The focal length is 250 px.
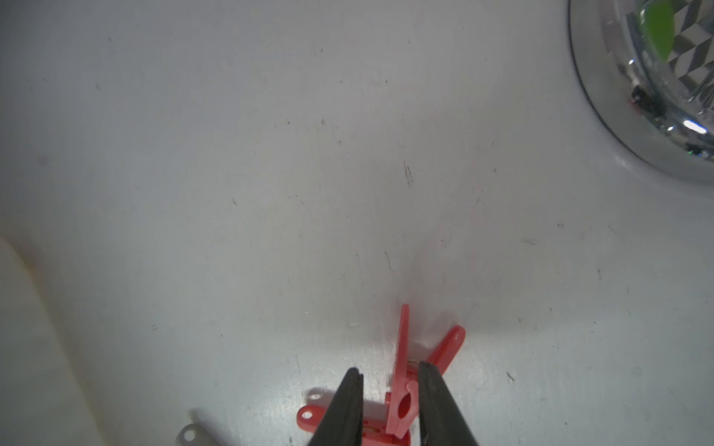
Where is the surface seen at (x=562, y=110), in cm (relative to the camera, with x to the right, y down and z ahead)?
(9.4, -5.2, 11.8)

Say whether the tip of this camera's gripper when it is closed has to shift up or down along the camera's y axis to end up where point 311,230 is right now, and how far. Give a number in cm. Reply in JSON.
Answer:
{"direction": "up", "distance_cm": 4.9}

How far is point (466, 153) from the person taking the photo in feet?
0.395

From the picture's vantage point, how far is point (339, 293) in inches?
4.86

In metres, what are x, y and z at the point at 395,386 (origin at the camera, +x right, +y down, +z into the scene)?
(0.015, 0.068, 0.115)

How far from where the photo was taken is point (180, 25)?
0.122 m

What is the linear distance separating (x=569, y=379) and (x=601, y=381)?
1.5 centimetres

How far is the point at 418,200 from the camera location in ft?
0.399

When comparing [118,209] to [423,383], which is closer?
[423,383]

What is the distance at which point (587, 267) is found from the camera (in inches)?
4.71

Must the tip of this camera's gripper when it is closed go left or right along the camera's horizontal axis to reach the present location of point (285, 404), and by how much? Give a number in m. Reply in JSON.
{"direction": "left", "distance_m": 0.044}

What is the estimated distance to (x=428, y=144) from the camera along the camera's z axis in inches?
4.75

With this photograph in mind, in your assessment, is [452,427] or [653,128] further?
[653,128]

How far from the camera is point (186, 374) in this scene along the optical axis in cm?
12.7

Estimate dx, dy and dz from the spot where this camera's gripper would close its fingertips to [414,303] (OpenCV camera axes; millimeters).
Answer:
(20, -16, 28)

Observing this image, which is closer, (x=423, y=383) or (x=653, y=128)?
(x=423, y=383)

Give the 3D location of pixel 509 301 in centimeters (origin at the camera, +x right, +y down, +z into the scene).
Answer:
(7.1, 3.3, 12.1)

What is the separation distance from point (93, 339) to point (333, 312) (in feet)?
0.409

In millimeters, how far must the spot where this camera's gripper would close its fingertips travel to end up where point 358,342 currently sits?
30

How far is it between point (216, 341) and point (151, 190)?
7.8 cm

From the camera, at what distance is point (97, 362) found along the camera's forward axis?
128 millimetres

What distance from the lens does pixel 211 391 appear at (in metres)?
0.127

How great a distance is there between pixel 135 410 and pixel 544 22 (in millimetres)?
270

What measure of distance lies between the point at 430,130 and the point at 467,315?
85mm

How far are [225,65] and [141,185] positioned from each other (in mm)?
70
